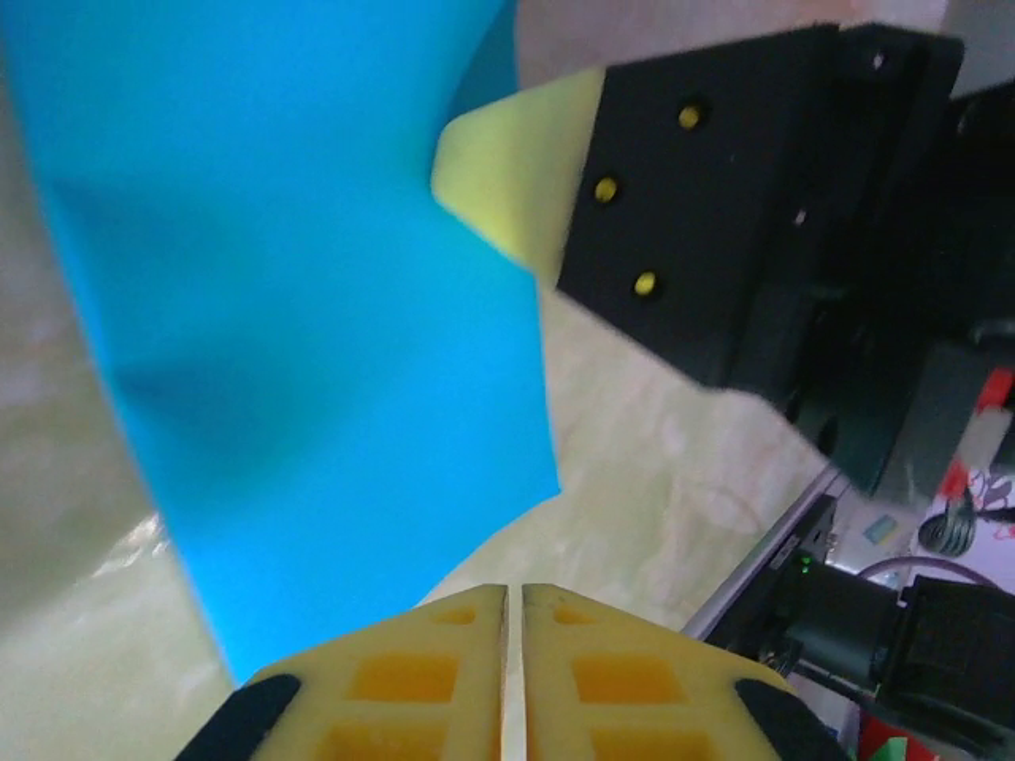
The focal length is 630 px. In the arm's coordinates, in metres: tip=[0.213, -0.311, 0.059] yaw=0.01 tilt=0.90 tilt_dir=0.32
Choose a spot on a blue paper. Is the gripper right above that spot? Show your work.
Blue paper: pixel (314, 349)
Where the gripper would land: (331, 484)
Error right in the picture ≈ -0.002 m
Error up in the picture ≈ 0.028 m
Picture right, in the arm's axes = (cos(yaw), sin(yaw)) = (cos(0.01), sin(0.01)) = (1.000, 0.010)
Picture up, in the arm's axes = (-sin(yaw), cos(yaw)) = (-0.010, 1.000)
Move = error right × picture right + error up × picture up = -0.002 × (1.000, 0.010) + 0.028 × (-0.010, 1.000) = (-0.002, 0.028) m
New position = tip + move = (0.213, -0.311) + (-0.002, 0.028) = (0.211, -0.283) m
Distance to move = √((-0.002)² + 0.028²) = 0.028 m
Lined up (within 0.02 m)? 0.028 ≥ 0.02, so no
